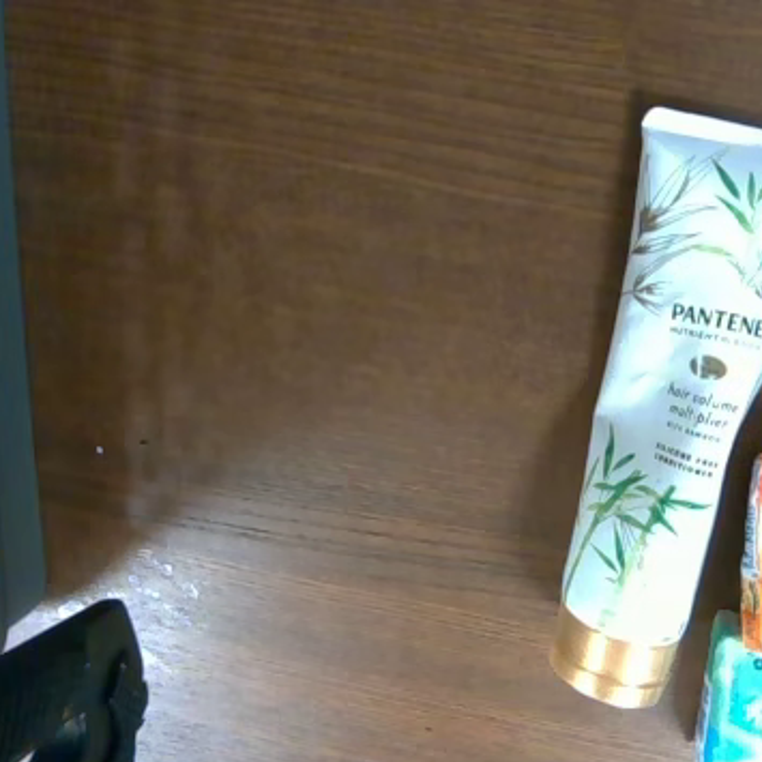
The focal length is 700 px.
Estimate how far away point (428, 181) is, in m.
0.267
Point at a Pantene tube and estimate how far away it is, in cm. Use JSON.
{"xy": [745, 189], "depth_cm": 23.4}
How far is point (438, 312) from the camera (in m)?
0.279
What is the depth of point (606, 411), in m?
0.263
